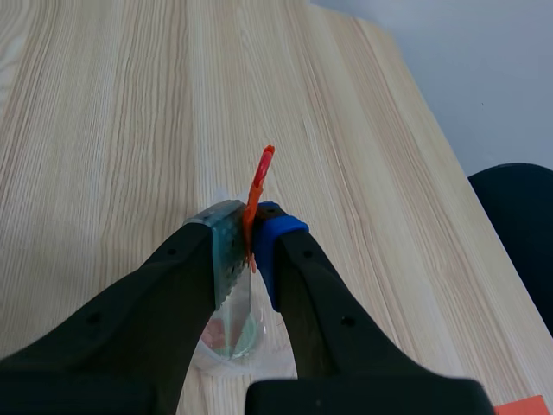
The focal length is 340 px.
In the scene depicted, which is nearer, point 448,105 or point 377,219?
point 377,219

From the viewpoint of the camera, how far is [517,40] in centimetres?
59.2

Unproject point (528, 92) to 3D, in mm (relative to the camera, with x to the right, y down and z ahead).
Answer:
(471, -216, 637)

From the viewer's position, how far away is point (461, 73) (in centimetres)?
66.2

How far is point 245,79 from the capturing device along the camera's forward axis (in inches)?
17.06

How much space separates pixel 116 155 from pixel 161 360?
27.8cm

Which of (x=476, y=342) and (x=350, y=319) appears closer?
(x=350, y=319)

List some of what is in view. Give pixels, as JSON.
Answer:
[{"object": "thin orange-red tag", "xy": [257, 186]}]

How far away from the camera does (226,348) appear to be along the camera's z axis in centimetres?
25.5

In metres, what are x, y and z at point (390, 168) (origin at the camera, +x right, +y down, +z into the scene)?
(0.144, -0.050, 0.444)

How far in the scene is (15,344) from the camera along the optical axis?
215 millimetres

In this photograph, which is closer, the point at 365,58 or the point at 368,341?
the point at 368,341

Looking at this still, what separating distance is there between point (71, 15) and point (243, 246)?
41.8 cm

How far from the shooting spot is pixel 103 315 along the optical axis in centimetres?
6.5

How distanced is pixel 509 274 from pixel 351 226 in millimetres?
225

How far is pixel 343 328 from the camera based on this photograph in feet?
0.210

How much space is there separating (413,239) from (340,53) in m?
0.338

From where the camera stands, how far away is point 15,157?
0.912ft
